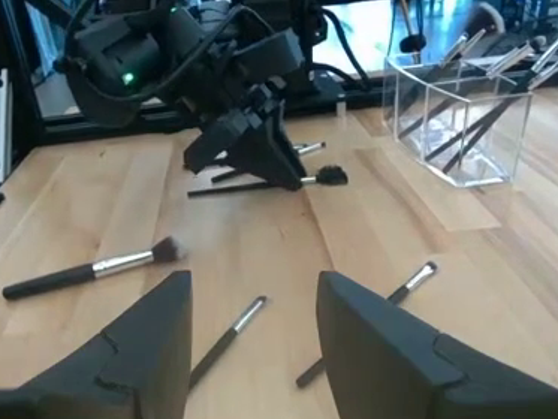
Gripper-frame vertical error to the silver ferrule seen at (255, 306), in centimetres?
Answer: 11.5 down
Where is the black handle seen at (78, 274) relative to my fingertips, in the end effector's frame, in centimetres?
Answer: 11.1 to the left, 11.7 down and 22.8 forward
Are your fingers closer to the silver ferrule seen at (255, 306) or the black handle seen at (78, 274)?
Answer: silver ferrule
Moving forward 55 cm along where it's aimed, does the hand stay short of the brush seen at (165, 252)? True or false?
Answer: False.
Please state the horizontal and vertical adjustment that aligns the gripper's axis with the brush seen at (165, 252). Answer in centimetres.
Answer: 4.8 to the left and 10.7 down
